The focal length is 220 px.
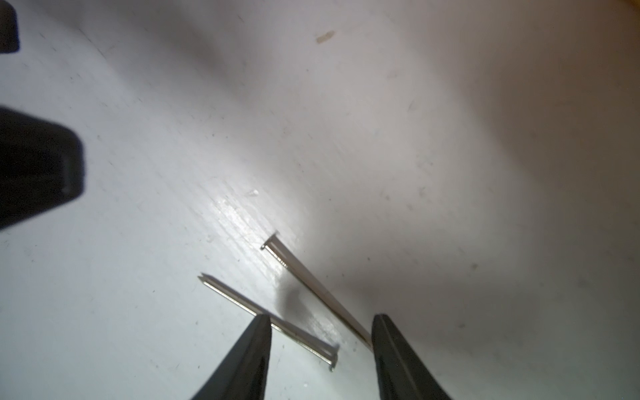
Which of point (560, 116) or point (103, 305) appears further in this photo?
point (103, 305)

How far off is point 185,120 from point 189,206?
35 millimetres

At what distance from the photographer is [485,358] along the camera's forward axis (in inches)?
3.80

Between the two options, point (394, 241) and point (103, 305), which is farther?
point (103, 305)

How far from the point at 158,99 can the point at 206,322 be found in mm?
99

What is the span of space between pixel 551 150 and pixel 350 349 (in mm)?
110

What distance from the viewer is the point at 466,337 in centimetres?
9.6

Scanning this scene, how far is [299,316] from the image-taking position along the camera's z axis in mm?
104

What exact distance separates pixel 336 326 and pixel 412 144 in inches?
3.18

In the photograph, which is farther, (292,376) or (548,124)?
(292,376)

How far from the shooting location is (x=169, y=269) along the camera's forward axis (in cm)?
10.8

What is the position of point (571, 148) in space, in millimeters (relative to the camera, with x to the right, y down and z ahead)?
(92, -17, 82)

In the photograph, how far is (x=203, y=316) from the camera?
0.110m

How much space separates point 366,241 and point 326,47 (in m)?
0.074

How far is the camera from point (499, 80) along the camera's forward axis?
0.269 ft

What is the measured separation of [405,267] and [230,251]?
7.8 cm

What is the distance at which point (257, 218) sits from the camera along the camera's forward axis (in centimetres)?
10.0

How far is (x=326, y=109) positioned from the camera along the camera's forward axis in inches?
3.54

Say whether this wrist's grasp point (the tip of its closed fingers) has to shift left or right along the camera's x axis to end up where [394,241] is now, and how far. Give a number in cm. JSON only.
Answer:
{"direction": "right", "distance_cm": 3.1}

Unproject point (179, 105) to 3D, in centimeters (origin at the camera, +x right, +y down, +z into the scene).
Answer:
(-6.0, -3.7, 9.6)

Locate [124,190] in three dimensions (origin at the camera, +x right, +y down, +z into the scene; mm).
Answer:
(-91, -3, 104)

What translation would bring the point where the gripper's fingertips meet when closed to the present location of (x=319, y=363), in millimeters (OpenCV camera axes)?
(-1, 23, 11)

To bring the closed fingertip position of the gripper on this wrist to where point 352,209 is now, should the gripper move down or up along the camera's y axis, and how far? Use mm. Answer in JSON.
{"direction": "up", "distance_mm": 46}

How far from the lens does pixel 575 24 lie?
0.253 ft

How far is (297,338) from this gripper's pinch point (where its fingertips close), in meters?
0.018
